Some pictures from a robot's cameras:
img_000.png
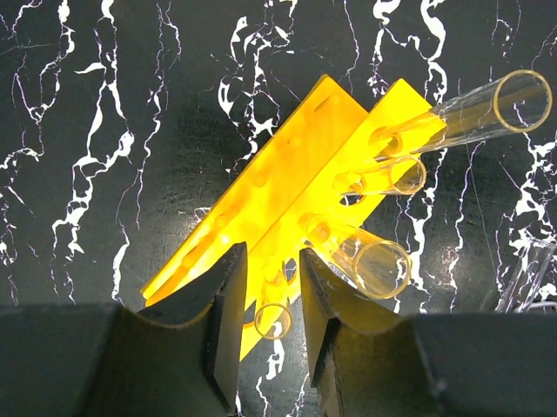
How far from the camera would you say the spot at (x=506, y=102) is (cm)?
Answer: 10.6 centimeters.
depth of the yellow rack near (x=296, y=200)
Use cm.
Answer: 19.5 centimeters.
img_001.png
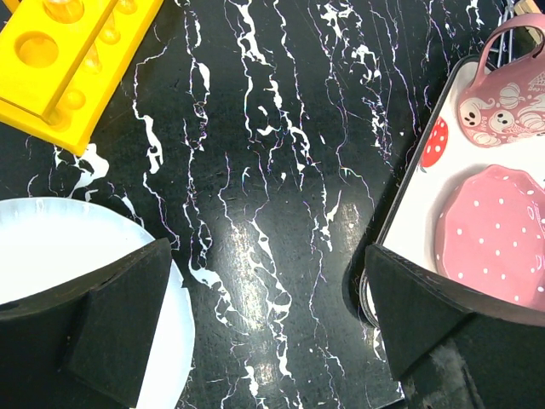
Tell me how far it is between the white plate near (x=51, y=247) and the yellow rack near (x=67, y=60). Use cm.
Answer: 13.1 centimeters.
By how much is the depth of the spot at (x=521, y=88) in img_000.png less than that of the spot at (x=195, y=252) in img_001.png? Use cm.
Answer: 19.9 centimeters.
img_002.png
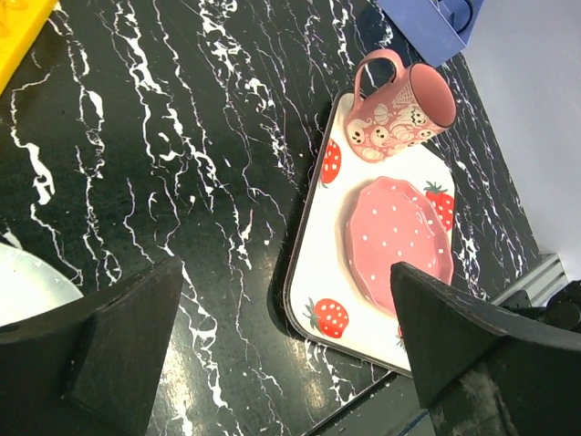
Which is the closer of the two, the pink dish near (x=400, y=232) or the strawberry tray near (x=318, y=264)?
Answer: The strawberry tray.
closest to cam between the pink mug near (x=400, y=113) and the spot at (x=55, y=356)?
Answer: The spot at (x=55, y=356).
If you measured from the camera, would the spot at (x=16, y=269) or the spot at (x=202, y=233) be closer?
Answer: The spot at (x=16, y=269).
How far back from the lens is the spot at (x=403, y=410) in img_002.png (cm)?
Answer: 42.6 centimeters.
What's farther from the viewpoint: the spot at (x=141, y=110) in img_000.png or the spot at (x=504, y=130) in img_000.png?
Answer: The spot at (x=141, y=110) in img_000.png.
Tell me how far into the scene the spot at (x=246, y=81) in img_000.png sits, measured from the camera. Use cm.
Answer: 27.6 centimeters.
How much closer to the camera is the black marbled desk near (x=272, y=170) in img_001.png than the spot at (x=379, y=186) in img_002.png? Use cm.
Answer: 15.0 centimeters.
